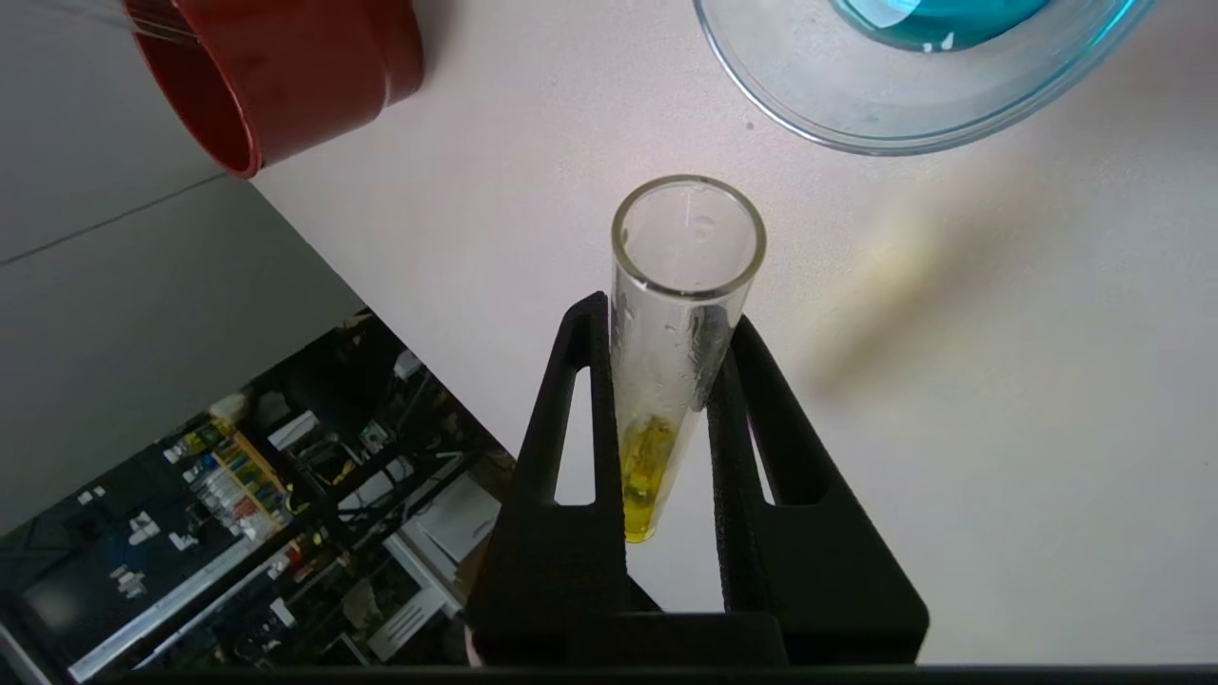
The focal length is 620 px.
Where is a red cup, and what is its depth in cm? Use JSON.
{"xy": [302, 65], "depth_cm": 23.7}
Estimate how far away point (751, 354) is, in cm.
11.0
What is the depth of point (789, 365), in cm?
24.3
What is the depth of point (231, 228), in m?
0.614
